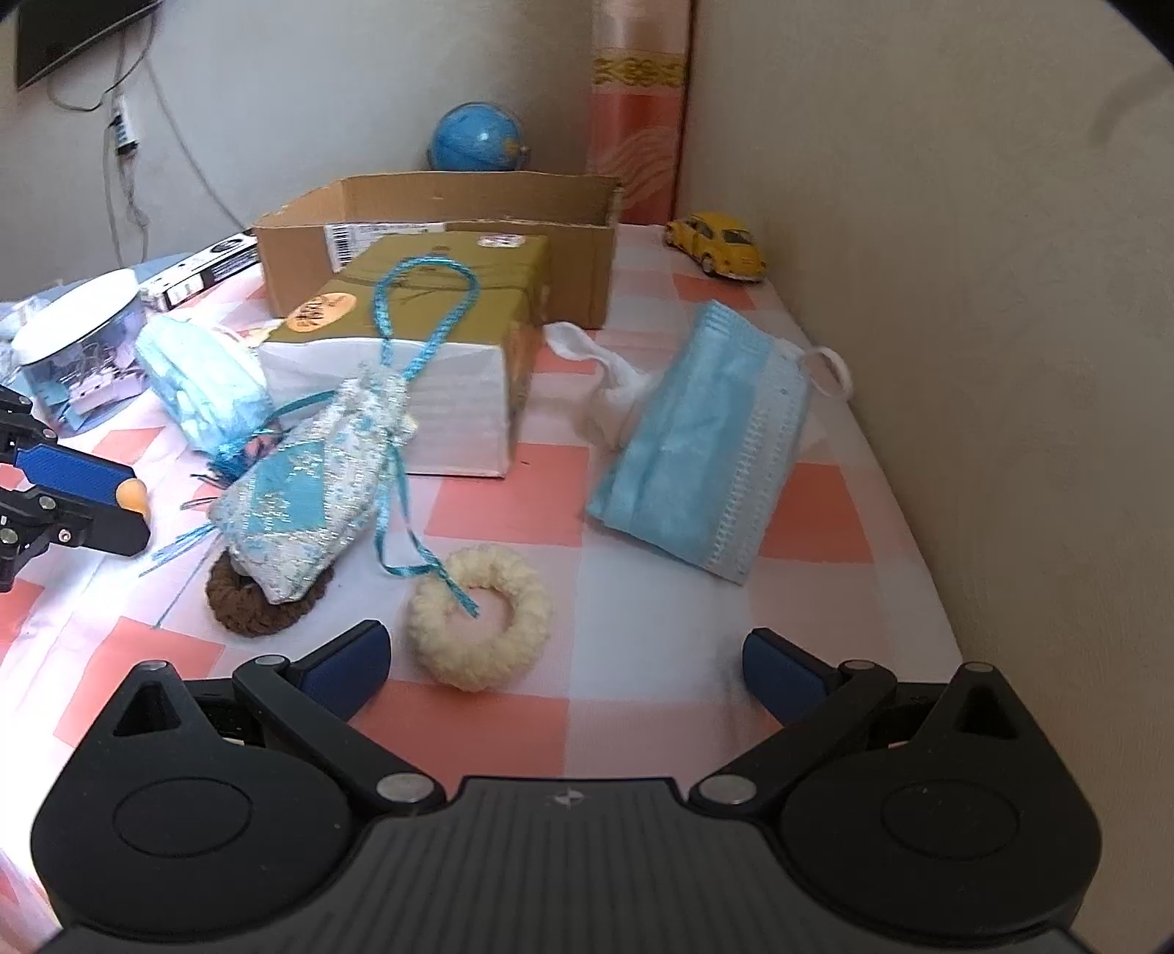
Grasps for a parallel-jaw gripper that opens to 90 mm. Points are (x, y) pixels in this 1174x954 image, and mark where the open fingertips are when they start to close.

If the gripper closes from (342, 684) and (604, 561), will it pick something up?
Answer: Yes

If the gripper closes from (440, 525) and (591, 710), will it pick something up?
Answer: No

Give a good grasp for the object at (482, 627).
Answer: [[375, 636], [586, 602]]

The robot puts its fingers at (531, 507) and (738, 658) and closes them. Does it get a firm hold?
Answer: No

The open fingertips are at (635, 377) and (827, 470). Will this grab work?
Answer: Yes

